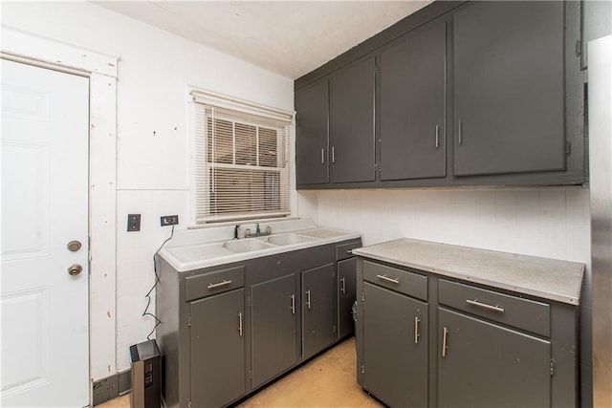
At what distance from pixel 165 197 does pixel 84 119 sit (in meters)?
0.68

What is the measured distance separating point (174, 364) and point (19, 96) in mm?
1778

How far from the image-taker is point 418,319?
1.46 metres

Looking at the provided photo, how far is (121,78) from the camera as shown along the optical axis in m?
1.77

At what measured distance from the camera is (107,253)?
1716mm

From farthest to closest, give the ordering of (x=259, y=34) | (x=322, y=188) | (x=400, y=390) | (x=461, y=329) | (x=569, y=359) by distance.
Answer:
(x=322, y=188)
(x=259, y=34)
(x=400, y=390)
(x=461, y=329)
(x=569, y=359)

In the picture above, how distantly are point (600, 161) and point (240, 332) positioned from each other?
6.26 feet

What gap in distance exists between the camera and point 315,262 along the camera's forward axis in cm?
212

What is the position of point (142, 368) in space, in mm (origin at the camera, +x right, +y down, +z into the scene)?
(-1009, 1017, 1589)

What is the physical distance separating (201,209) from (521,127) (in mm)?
2188

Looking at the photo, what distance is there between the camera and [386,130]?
1.93 m

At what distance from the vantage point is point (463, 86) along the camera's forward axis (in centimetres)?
152

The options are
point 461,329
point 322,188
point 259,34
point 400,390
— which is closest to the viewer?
point 461,329

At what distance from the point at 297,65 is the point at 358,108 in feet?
2.68

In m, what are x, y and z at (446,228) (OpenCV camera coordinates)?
(1.10, 0.19, 2.01)

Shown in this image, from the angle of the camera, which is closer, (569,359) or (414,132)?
(569,359)

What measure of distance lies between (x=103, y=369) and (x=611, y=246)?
2685 millimetres

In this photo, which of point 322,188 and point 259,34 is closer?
point 259,34

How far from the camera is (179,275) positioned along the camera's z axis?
146 cm

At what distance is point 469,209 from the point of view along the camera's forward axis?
6.17 ft

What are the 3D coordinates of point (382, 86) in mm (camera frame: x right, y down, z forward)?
(581, -888, 1939)

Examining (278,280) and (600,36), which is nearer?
(600,36)

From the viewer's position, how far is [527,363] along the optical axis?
111cm
